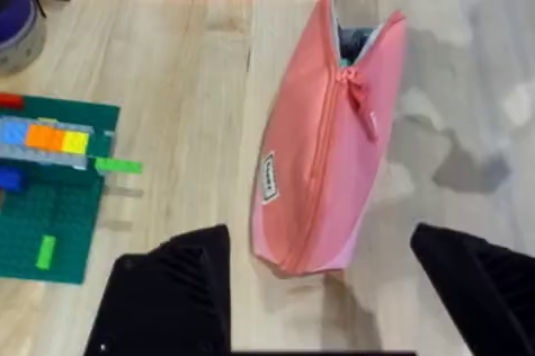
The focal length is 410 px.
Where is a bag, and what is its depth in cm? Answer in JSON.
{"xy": [328, 128], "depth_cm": 27.1}
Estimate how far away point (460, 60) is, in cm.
42.5
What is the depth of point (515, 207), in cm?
36.3
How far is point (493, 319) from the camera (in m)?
0.164
